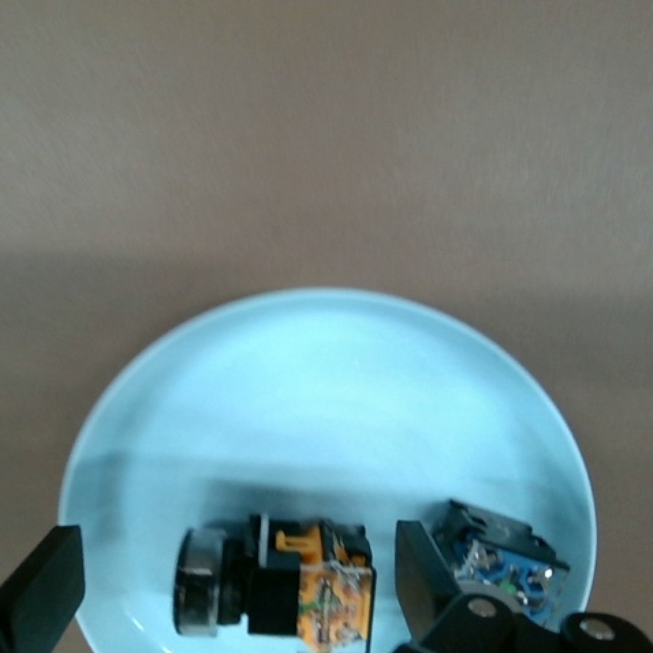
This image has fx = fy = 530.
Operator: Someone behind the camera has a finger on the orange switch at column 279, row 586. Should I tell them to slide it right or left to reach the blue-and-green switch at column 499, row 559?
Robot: right
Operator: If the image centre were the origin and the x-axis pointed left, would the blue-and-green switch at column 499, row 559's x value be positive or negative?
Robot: negative
